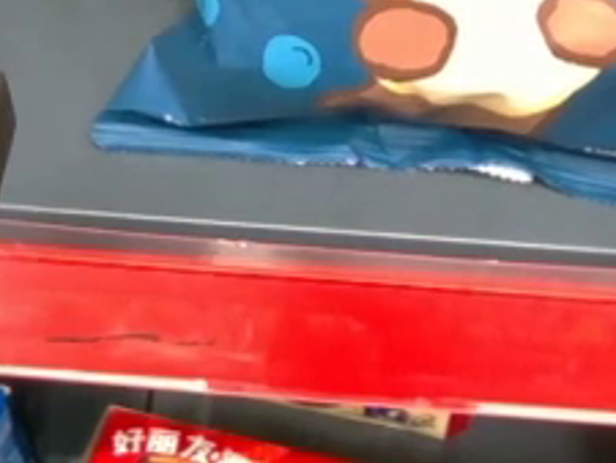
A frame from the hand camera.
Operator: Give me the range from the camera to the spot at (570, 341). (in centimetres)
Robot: Its depth is about 21.5 centimetres.
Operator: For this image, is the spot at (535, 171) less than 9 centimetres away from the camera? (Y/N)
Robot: N.
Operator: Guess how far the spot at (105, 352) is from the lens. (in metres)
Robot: The depth is 0.232 metres.
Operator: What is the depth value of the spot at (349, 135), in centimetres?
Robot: The spot at (349, 135) sits about 22.7 centimetres away.
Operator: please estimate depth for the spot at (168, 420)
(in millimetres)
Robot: 506 millimetres or so.
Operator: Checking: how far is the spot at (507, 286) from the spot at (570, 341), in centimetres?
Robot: ~2.1 centimetres
